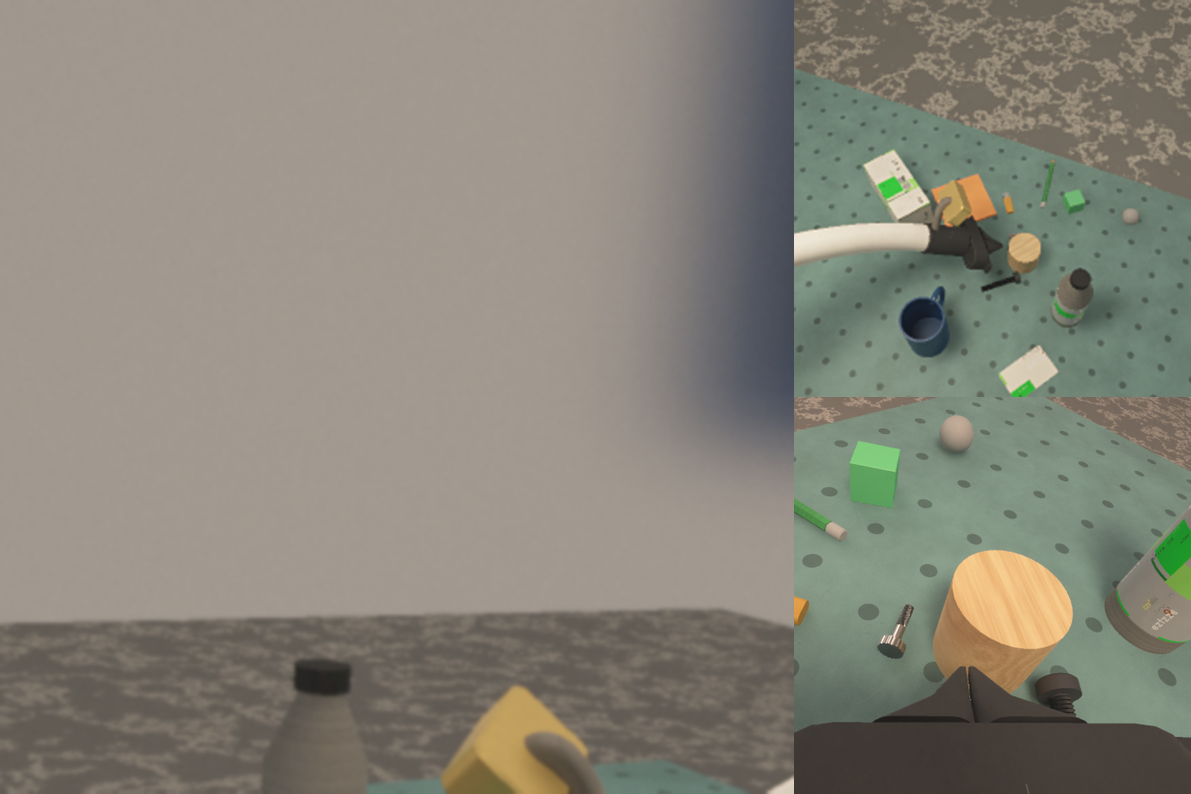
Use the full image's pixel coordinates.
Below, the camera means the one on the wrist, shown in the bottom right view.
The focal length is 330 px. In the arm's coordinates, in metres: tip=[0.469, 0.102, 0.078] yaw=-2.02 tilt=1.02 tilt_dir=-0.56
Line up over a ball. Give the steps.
Ball: at (956, 434)
Where the gripper would land if it went straight down: (947, 707)
Error right in the image ≈ 0.003 m
Error up in the image ≈ 0.248 m
Image right, in the arm's axes = (cos(yaw), sin(yaw)) = (cos(-2.02), sin(-2.02)) = (-0.434, -0.901)
Image up, in the arm's axes = (-sin(yaw), cos(yaw)) = (0.901, -0.434)
Move = error right * image right + error up * image up = 0.003 * (-0.434, -0.901) + 0.248 * (0.901, -0.434) = (0.222, -0.110) m
New position = tip + move = (0.469, 0.102) + (0.222, -0.110) = (0.691, -0.008) m
Distance to move = sqrt(0.222^2 + (-0.110)^2) = 0.248 m
Lined up before the move (within 0.02 m)? 0.248 >= 0.02, so no
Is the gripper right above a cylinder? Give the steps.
Cylinder: at (1001, 618)
Where the gripper would land if it went straight down: (947, 707)
Error right in the image ≈ 0.013 m
Error up in the image ≈ 0.021 m
Image right, in the arm's axes = (cos(yaw), sin(yaw)) = (cos(-2.02), sin(-2.02)) = (-0.434, -0.901)
Image up, in the arm's axes = (-sin(yaw), cos(yaw)) = (0.901, -0.434)
Move = error right * image right + error up * image up = 0.013 * (-0.434, -0.901) + 0.021 * (0.901, -0.434) = (0.013, -0.021) m
New position = tip + move = (0.469, 0.102) + (0.013, -0.021) = (0.482, 0.081) m
Distance to move = sqrt(0.013^2 + (-0.021)^2) = 0.025 m
Lined up (within 0.02 m)? 0.025 >= 0.02, so no
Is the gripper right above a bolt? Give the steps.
Bolt: at (894, 642)
Where the gripper would land if it went straight down: (947, 707)
Error right in the image ≈ -0.030 m
Error up in the image ≈ 0.026 m
Image right, in the arm's axes = (cos(yaw), sin(yaw)) = (cos(-2.02), sin(-2.02)) = (-0.434, -0.901)
Image up, in the arm's axes = (-sin(yaw), cos(yaw)) = (0.901, -0.434)
Move = error right * image right + error up * image up = -0.030 * (-0.434, -0.901) + 0.026 * (0.901, -0.434) = (0.036, 0.016) m
New position = tip + move = (0.469, 0.102) + (0.036, 0.016) = (0.505, 0.118) m
Distance to move = sqrt(0.036^2 + 0.016^2) = 0.039 m
Lined up (within 0.02 m)? 0.039 >= 0.02, so no
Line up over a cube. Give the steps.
Cube: at (873, 474)
Where the gripper would land if it went straight down: (947, 707)
Error right in the image ≈ -0.060 m
Error up in the image ≈ 0.153 m
Image right, in the arm's axes = (cos(yaw), sin(yaw)) = (cos(-2.02), sin(-2.02)) = (-0.434, -0.901)
Image up, in the arm's axes = (-sin(yaw), cos(yaw)) = (0.901, -0.434)
Move = error right * image right + error up * image up = -0.060 * (-0.434, -0.901) + 0.153 * (0.901, -0.434) = (0.164, -0.012) m
New position = tip + move = (0.469, 0.102) + (0.164, -0.012) = (0.633, 0.090) m
Distance to move = sqrt(0.164^2 + (-0.012)^2) = 0.164 m
Lined up before the move (within 0.02 m)? 0.164 >= 0.02, so no
